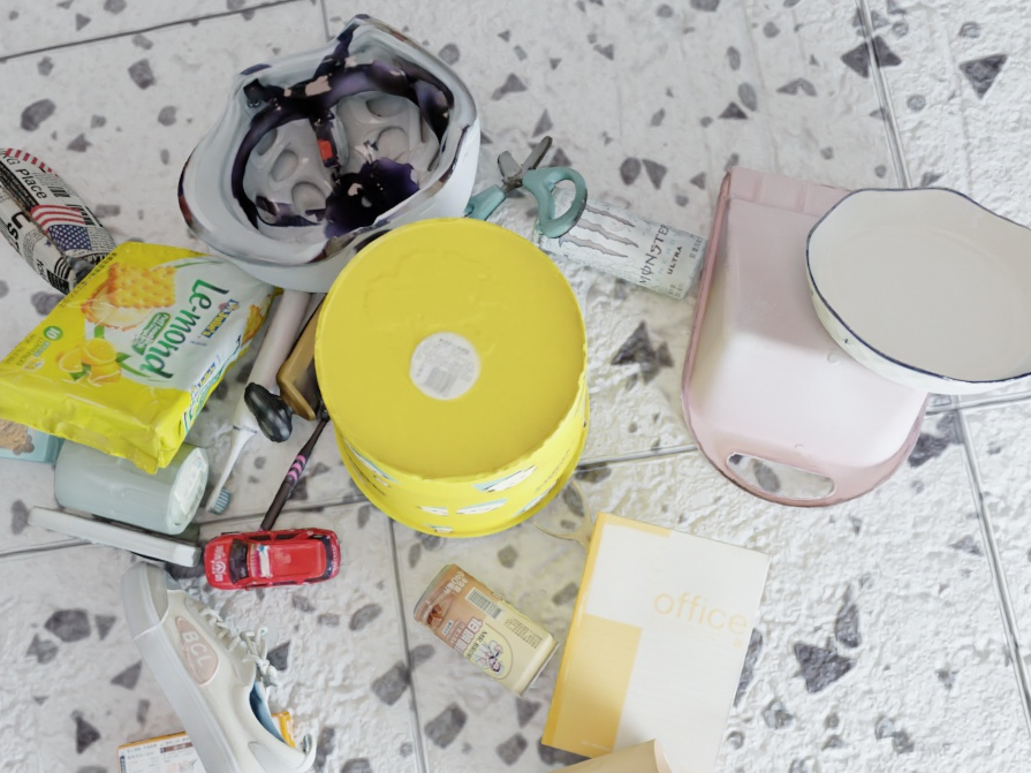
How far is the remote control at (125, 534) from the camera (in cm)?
94.3
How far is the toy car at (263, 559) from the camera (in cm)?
92.6
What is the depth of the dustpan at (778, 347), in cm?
92.7
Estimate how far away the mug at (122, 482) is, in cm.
92.4
